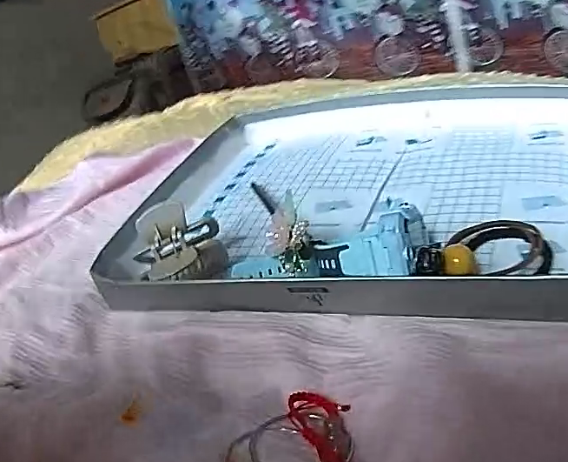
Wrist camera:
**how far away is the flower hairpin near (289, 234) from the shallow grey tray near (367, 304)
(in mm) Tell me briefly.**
approx 62 mm

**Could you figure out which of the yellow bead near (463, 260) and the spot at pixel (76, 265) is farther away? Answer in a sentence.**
The spot at pixel (76, 265) is farther.

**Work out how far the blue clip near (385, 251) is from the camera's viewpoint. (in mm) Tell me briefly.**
Close to 256 mm.

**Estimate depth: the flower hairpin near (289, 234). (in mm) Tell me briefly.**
Approximately 302 mm.

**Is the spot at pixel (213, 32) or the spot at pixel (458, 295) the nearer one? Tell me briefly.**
The spot at pixel (458, 295), I think.

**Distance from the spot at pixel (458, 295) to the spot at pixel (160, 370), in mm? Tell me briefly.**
Best guess: 169 mm.

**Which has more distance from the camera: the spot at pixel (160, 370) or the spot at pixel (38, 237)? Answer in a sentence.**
The spot at pixel (38, 237) sits farther back.

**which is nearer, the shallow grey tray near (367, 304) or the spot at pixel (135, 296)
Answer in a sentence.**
The shallow grey tray near (367, 304) is nearer the lens.

